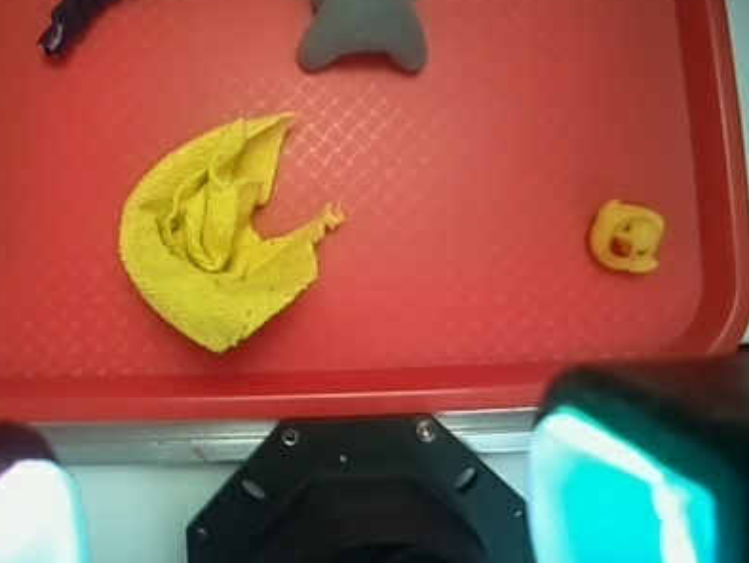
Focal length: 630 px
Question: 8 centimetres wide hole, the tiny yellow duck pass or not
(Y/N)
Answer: Y

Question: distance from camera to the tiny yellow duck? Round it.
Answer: around 29 centimetres

